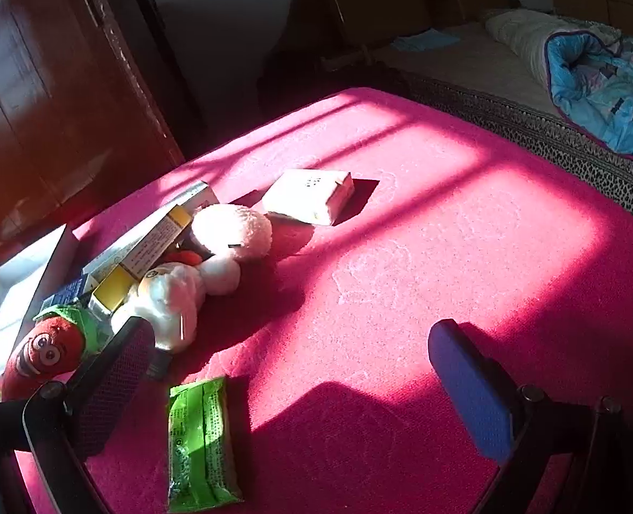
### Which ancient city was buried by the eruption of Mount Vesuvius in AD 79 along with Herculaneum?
Pompeii

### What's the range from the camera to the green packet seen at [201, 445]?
6.5 inches

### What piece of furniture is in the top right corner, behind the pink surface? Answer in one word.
Bed

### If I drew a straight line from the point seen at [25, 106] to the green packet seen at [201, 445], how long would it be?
22.8 inches

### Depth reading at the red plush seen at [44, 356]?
6.6 inches

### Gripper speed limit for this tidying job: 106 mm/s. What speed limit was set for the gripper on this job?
The gripper's speed limit is 106 mm/s.

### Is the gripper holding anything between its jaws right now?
No, the jaws are open and not gripping anything.

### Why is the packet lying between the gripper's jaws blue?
It's actually green.

